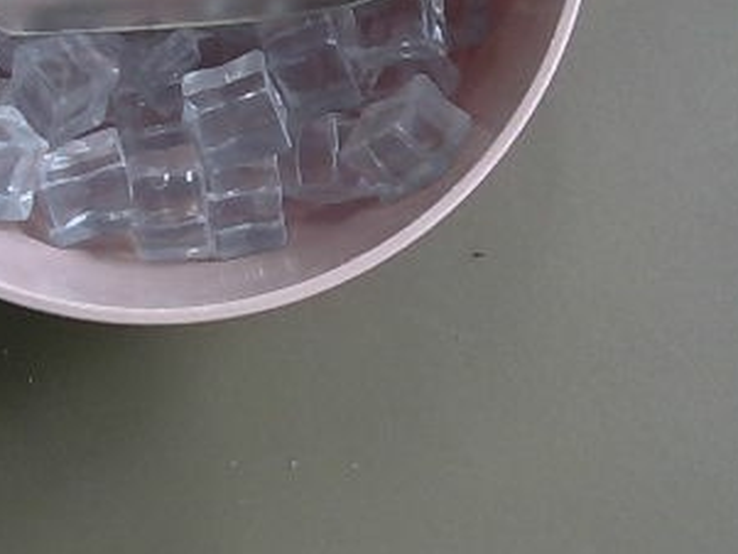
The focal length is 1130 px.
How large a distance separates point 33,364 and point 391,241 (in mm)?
146

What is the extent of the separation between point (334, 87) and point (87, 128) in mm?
65

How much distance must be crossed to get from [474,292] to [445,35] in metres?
0.091

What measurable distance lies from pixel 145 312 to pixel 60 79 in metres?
0.073

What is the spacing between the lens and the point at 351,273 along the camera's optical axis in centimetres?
25.4

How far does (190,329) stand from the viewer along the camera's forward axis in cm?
34.8

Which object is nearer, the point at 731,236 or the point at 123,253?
the point at 123,253

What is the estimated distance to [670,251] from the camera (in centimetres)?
35.3

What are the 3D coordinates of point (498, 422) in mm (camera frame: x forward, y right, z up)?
(351, 40, -45)

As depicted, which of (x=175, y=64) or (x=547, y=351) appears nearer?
(x=175, y=64)

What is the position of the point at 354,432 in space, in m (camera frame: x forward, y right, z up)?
(0.349, -0.005, -0.048)

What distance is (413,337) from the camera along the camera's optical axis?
0.350 meters

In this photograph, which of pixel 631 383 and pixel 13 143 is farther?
pixel 631 383

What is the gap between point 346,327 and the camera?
350 mm

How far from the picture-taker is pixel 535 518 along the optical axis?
350mm

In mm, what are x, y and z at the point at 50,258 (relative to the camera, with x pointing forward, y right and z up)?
(282, -80, 5)

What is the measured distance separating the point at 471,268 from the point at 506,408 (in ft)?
0.145

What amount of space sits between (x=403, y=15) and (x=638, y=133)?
0.338ft

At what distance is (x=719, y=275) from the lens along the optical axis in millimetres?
354

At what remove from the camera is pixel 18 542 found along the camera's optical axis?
0.345 meters

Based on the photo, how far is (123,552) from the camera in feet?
1.135
